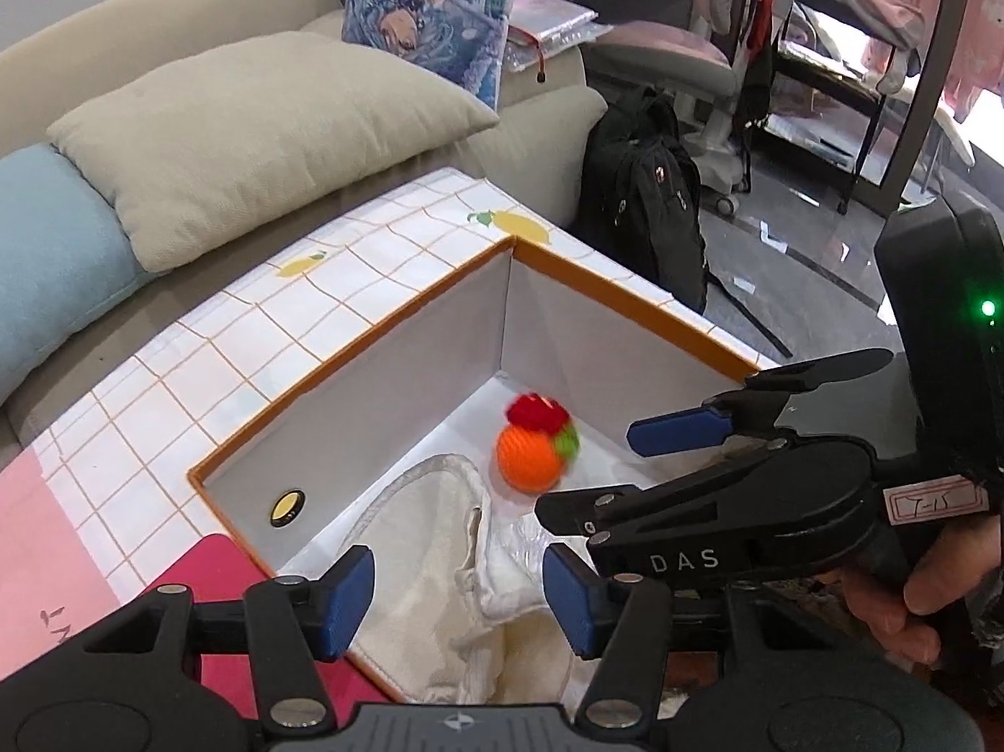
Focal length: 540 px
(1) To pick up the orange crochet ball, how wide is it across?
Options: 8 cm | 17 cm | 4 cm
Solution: 4 cm
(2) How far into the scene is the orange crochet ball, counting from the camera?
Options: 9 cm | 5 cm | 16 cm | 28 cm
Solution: 28 cm
